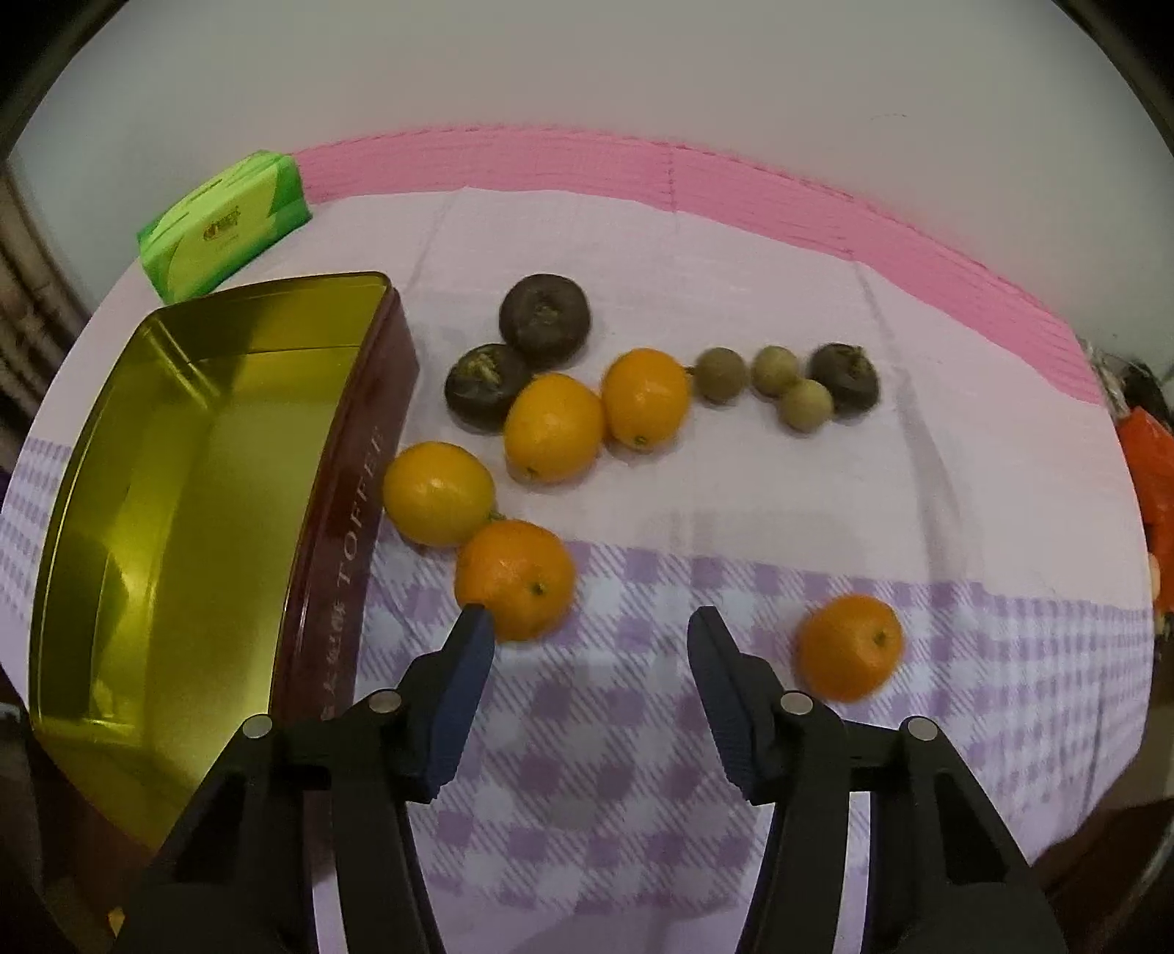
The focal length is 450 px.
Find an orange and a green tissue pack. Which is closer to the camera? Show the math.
Orange: at (515, 568), depth ≈ 12.5 cm
Green tissue pack: at (254, 203), depth ≈ 18.9 cm
Depths: 12.5 < 18.9
Closer: orange
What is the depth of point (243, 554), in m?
0.144
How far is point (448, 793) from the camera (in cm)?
11.9
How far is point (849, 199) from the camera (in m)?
0.313
